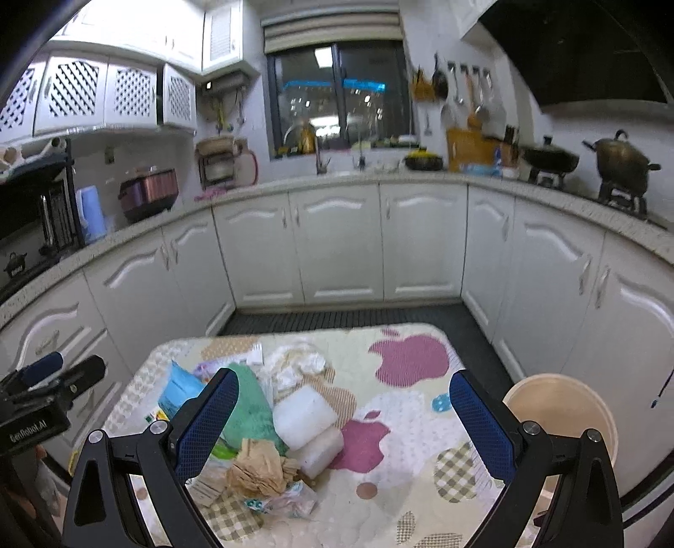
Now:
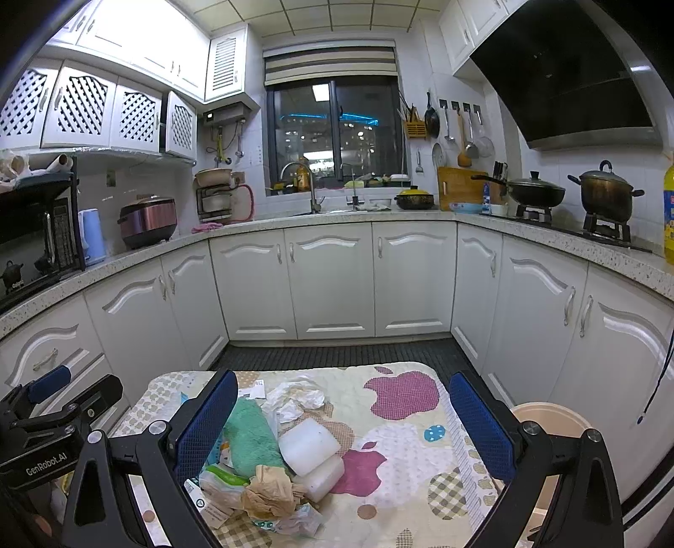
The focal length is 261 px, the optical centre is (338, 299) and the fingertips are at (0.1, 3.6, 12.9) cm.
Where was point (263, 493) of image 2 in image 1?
[249, 470]
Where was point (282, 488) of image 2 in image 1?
[269, 465]
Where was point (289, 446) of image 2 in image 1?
[282, 416]
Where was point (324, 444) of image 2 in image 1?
[321, 415]
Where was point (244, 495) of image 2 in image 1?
[230, 471]
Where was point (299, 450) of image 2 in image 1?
[293, 421]
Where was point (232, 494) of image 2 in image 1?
[219, 470]
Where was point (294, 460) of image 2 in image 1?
[287, 432]
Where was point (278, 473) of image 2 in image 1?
[266, 447]
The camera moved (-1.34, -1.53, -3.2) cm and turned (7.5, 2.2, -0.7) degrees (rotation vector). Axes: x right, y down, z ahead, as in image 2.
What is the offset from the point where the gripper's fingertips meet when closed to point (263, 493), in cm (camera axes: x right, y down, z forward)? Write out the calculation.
Same point in image 1: (249, 470)
Lens distortion: noticeable, but triangulation still works here
Corrected for the turn = (249, 470) rotated by (-7.5, -2.2, 0.7) degrees = (225, 526)
Shift in x = 225 - 263 = -38 px
Pixels from centre = 225 - 338 = -113 px
Depth = (focal length × move right - pixels from centre × move ahead) / shift = (261 × (-1.34) - (-113) × (-3.2)) / (-38) = (-349.74 - 361.6) / (-38) = -711.34 / (-38) = 18.7 cm
Right of the camera ≈ -7.0 cm
Down from the camera ≈ 18.2 cm
Offset = (right, down, depth) - fingertips = (-7.0, 18.2, 18.7) - (0.1, 3.6, 12.9) = (-7.1, 14.6, 5.8) cm
Would the fingertips close on that exact spot? no
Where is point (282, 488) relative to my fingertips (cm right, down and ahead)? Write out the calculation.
Same point in image 1: (269, 465)
Lens distortion: noticeable, but triangulation still works here
Corrected for the turn = (269, 465) rotated by (-7.5, -2.2, 0.7) degrees = (248, 519)
Shift in x = 248 - 282 = -34 px
Pixels from centre = 248 - 338 = -90 px
Depth = (focal length × move right - pixels from centre × move ahead) / shift = (261 × (-1.34) - (-90) × (-3.2)) / (-34) = (-349.74 - 288) / (-34) = -637.74 / (-34) = 18.8 cm
Right of the camera ≈ -5.2 cm
Down from the camera ≈ 17.3 cm
Offset = (right, down, depth) - fingertips = (-5.2, 17.3, 18.8) - (0.1, 3.6, 12.9) = (-5.3, 13.7, 5.9) cm
Would the fingertips close on that exact spot? no
